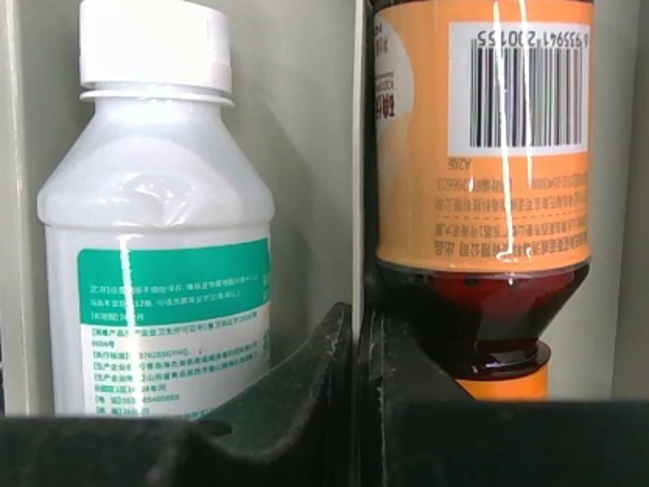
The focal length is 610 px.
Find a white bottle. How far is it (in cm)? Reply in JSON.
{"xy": [156, 209], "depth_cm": 11.0}
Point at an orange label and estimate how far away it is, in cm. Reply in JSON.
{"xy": [481, 80], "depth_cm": 10.7}
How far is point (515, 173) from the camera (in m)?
0.109
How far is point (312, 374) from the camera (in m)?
0.093
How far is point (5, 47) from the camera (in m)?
0.115
